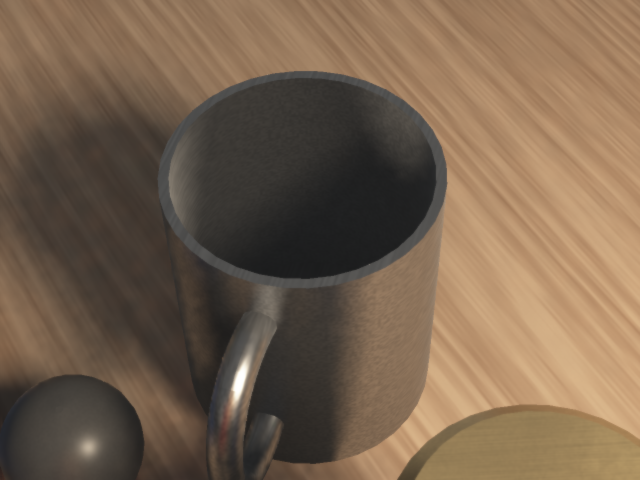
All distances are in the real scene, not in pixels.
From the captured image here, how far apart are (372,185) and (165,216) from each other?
84mm

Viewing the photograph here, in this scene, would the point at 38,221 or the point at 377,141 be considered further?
the point at 38,221

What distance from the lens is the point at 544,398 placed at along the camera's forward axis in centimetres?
40.1

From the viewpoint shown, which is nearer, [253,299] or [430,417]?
[253,299]

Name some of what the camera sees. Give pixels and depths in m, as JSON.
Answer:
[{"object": "ball", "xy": [71, 432], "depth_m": 0.348}]

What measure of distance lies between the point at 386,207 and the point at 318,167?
0.083 feet

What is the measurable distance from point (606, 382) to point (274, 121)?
14.0cm

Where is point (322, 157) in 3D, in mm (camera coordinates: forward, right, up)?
(388, 1, 26)

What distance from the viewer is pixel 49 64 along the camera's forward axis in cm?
50.2

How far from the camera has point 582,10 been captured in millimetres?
518

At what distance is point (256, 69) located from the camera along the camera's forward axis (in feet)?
1.636

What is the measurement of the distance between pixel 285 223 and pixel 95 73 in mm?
132

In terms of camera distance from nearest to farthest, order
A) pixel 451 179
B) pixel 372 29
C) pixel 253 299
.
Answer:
pixel 253 299 < pixel 451 179 < pixel 372 29

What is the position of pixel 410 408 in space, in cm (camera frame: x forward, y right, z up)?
(39.4, 2.9, -5.4)

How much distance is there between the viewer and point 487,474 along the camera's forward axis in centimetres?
24.9

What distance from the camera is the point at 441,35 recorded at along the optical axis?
1.672ft

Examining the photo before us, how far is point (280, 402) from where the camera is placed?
0.359 meters

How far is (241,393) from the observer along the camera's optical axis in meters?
0.313
